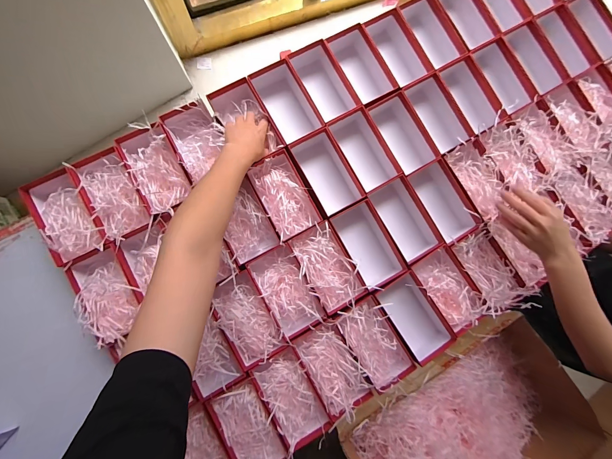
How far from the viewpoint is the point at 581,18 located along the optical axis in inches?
24.10

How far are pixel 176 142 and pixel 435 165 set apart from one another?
0.53 meters

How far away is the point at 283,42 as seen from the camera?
136.1cm

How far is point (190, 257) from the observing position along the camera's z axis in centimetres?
27.4

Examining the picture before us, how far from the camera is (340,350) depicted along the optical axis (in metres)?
0.48

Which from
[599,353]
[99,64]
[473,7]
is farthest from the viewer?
[99,64]

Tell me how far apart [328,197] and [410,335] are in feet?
1.10

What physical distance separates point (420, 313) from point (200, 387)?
1.472 ft

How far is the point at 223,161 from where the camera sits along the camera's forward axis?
0.40 metres

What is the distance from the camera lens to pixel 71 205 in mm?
479

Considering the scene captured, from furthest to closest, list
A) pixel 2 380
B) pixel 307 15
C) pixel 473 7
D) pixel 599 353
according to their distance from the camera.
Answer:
pixel 307 15
pixel 2 380
pixel 473 7
pixel 599 353

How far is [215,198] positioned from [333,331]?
0.32 meters

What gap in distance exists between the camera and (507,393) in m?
0.63

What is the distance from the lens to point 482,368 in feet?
1.99

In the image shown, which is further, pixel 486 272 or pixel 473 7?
pixel 473 7

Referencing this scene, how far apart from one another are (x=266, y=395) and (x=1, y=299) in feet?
1.97

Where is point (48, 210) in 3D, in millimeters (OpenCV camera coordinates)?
(-459, -35, 475)

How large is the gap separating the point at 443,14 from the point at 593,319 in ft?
2.12

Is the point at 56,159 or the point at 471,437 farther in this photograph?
the point at 56,159

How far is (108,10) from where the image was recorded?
1.08 meters

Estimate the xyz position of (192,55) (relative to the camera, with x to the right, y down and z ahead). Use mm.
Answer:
(-570, -876, 1338)

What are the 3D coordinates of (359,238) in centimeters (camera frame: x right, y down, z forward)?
(11.3, 1.9, 55.7)

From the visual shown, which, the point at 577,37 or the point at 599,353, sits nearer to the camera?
the point at 599,353
